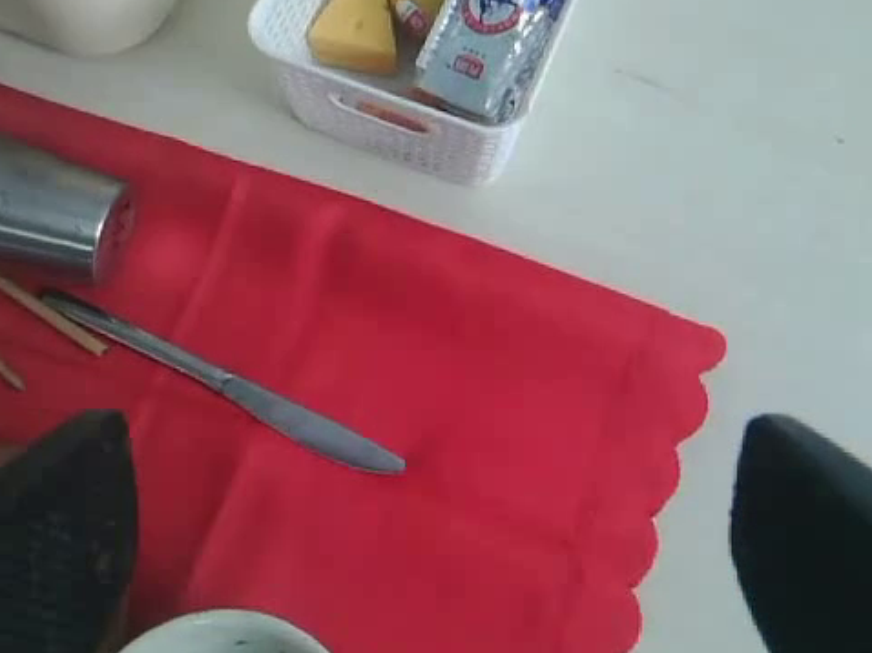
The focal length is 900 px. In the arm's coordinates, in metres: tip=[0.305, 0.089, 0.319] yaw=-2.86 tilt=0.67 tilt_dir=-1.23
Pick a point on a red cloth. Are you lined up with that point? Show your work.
Red cloth: pixel (535, 394)
Going straight down, the gripper lands at: (444, 502)
Error right in the image ≈ 0.045 m
Error up in the image ≈ 0.052 m
Image right, in the arm's axes = (cos(yaw), sin(yaw)) = (cos(-2.86), sin(-2.86)) = (-0.961, -0.278)
Image up, in the arm's axes = (-sin(yaw), cos(yaw)) = (0.278, -0.961)
Move = error right × image right + error up × image up = 0.045 × (-0.961, -0.278) + 0.052 × (0.278, -0.961) = (-0.029, -0.062) m
New position = tip + move = (0.305, 0.089) + (-0.029, -0.062) = (0.276, 0.027) m
Distance to move = √((-0.029)² + (-0.062)²) = 0.068 m
Lined up (within 0.02 m)? 0.068 ≥ 0.02, so no
